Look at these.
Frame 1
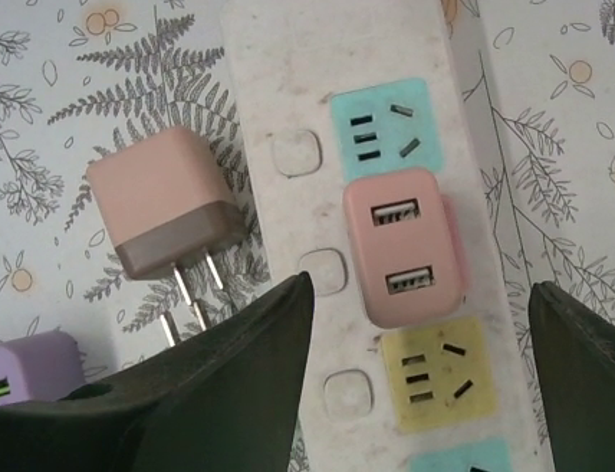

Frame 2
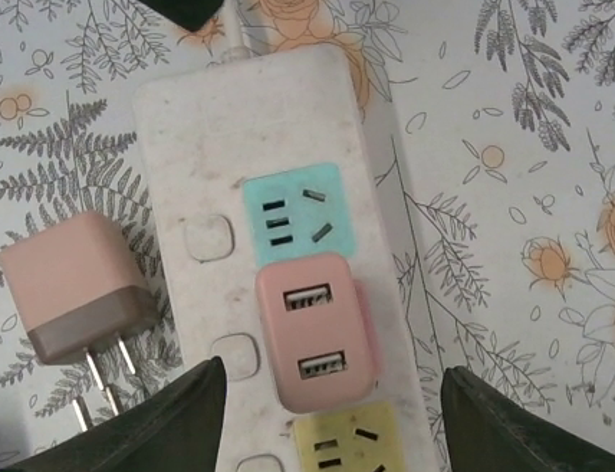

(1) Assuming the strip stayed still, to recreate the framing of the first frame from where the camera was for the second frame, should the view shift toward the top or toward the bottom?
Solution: Toward the bottom.
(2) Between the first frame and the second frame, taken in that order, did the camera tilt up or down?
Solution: Up.
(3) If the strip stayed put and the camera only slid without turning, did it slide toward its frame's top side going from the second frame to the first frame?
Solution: No.
